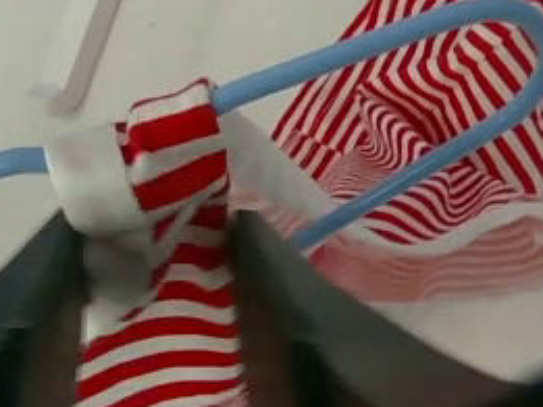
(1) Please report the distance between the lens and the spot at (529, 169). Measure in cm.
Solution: 36.7 cm
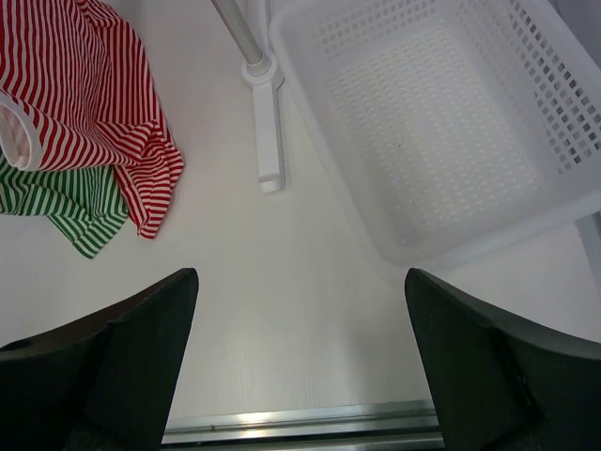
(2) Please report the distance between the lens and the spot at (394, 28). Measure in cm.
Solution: 47.9 cm
